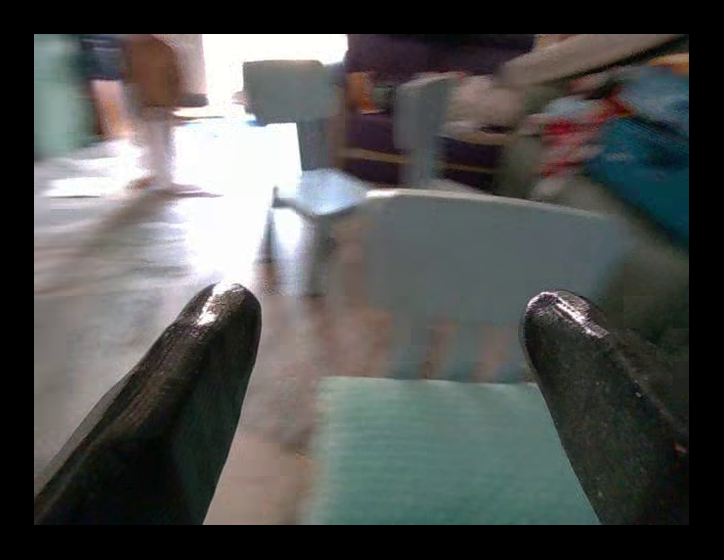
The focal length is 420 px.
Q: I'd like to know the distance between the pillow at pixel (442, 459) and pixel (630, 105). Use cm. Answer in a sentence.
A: The segment joining the pillow at pixel (442, 459) and pixel (630, 105) has a length of 102.8cm.
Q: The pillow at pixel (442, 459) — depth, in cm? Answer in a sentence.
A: The camera is separated from the pillow at pixel (442, 459) by 49.0cm.
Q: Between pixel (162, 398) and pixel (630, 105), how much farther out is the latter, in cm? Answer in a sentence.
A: Seen from the camera, pixel (630, 105) lies further off than pixel (162, 398) by about 97.5cm.
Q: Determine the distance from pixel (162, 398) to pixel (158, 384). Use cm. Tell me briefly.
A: Pixel (162, 398) and pixel (158, 384) are 0.3cm apart.
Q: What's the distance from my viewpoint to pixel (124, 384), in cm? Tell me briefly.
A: The camera's distance to pixel (124, 384) comes out to 6.3cm.
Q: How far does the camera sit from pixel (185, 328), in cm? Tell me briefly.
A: The range from the camera to pixel (185, 328) is 7.6cm.
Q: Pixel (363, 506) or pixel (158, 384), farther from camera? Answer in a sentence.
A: Checking pixel (363, 506) against pixel (158, 384), the farther from the camera turns out to be pixel (363, 506).
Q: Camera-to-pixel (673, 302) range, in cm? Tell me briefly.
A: The camera sees pixel (673, 302) at a depth of 81.4cm.
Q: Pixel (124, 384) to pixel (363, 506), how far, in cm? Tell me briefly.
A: The 3D distance between pixel (124, 384) and pixel (363, 506) comes to 43.8cm.
